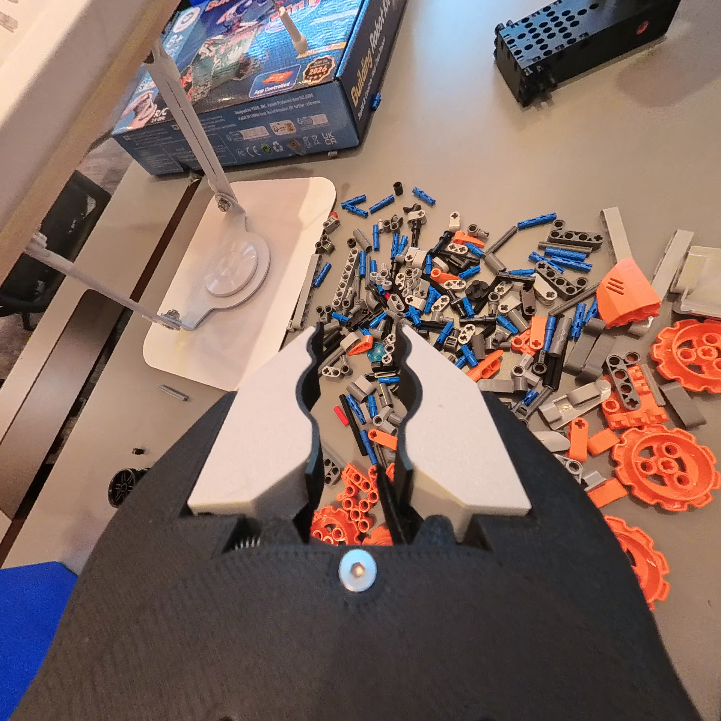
whats closer to the camera the point at [589, 507] or the point at [144, 93]
The point at [589, 507].

whats closer to the camera the point at [506, 252] or the point at [112, 355]
The point at [506, 252].

whats closer to the camera the point at [157, 272] or the point at [349, 516]
The point at [349, 516].

